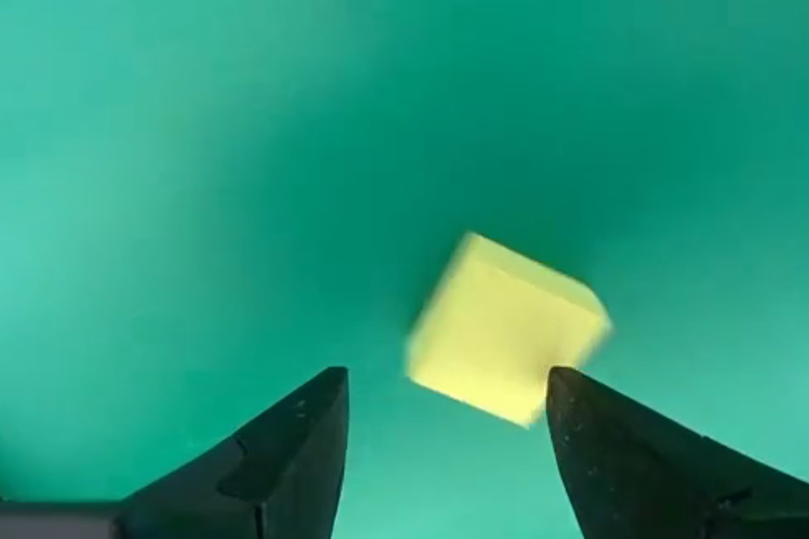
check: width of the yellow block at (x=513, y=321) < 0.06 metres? Yes
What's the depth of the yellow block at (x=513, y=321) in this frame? 4.2 inches
